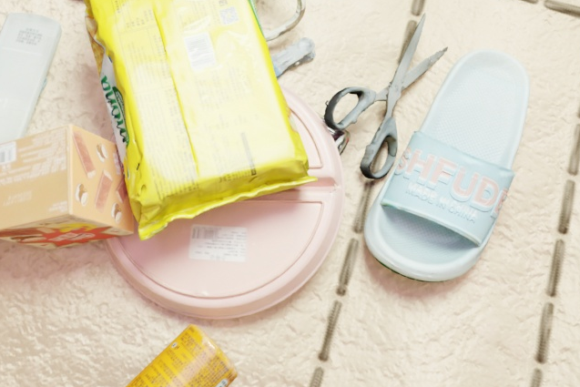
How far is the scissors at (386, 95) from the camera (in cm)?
78.9
